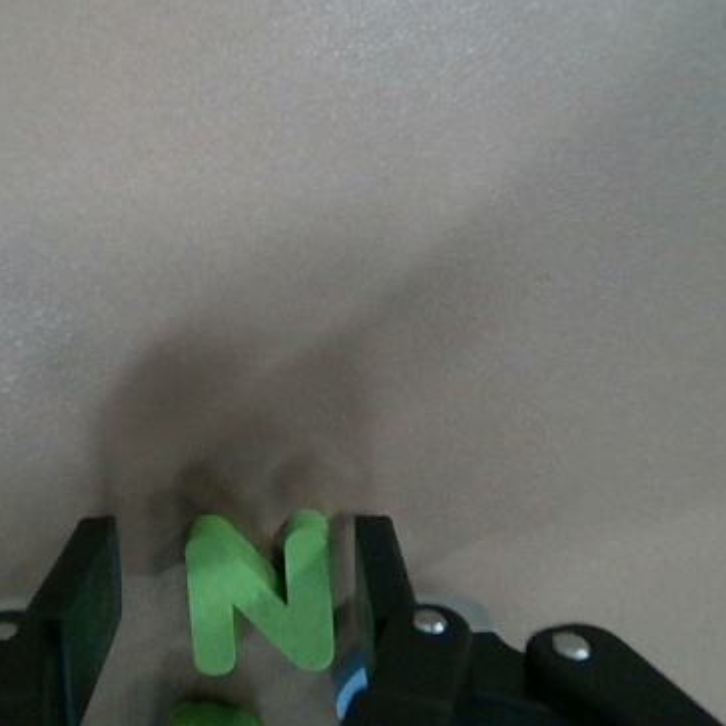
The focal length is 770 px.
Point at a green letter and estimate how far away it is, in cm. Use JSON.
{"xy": [234, 587], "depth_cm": 15.8}
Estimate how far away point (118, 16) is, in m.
0.148
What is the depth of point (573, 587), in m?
0.164
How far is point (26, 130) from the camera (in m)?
0.151
